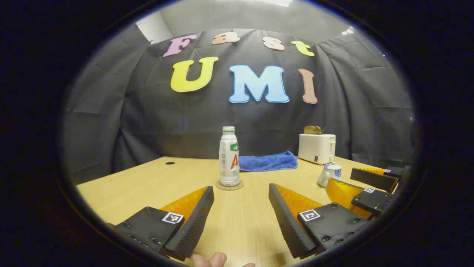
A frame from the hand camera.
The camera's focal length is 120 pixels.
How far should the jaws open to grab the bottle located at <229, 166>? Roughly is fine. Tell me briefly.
0.06 m
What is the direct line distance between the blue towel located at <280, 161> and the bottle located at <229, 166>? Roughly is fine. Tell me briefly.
Around 0.32 m.
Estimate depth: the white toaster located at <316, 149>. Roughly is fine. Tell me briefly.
Estimated at 0.54 m.
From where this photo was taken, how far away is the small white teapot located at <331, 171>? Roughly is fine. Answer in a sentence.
The depth is 0.26 m.
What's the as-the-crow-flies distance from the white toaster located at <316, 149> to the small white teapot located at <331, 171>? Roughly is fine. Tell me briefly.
Around 0.32 m, point to point.
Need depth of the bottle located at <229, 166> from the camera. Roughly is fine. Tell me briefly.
0.35 m.
